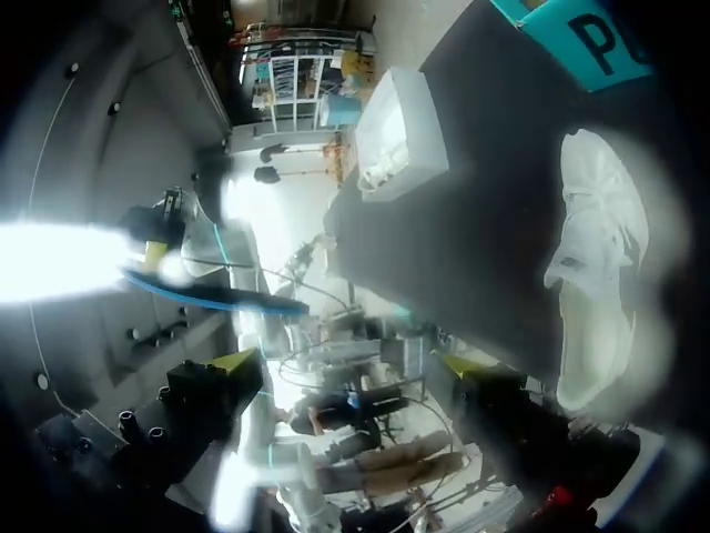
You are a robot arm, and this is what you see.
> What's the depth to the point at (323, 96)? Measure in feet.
9.7 feet
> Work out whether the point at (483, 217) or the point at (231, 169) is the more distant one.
the point at (231, 169)
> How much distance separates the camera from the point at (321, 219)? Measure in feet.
15.6 feet
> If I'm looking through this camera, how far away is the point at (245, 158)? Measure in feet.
14.4 feet
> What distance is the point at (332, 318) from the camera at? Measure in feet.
15.0 feet
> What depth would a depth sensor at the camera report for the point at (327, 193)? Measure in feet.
15.7 feet
